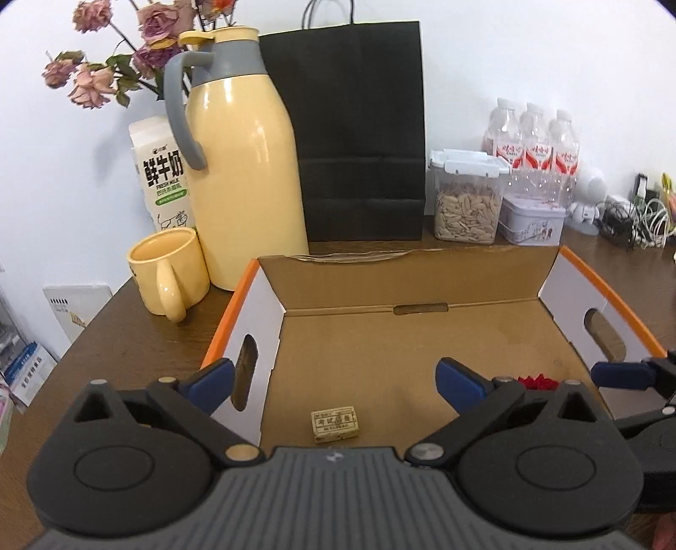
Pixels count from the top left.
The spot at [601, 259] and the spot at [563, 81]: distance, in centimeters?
34.4 cm
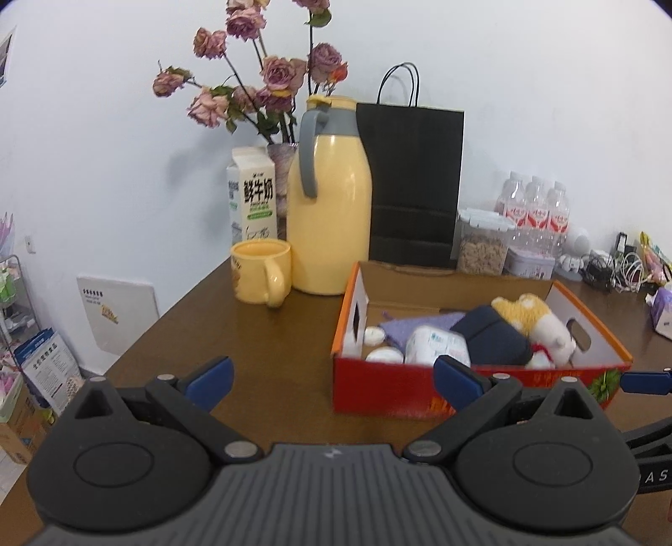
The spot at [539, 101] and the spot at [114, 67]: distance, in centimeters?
117.9 cm
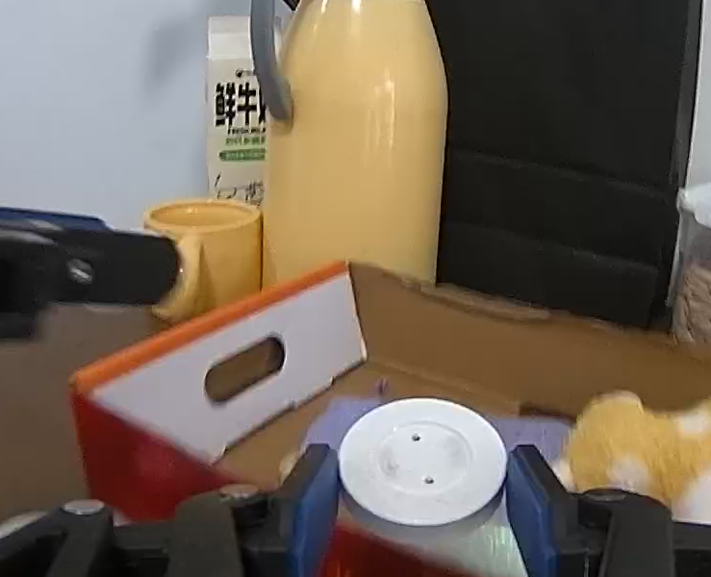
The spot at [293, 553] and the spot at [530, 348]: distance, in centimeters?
34.7 cm
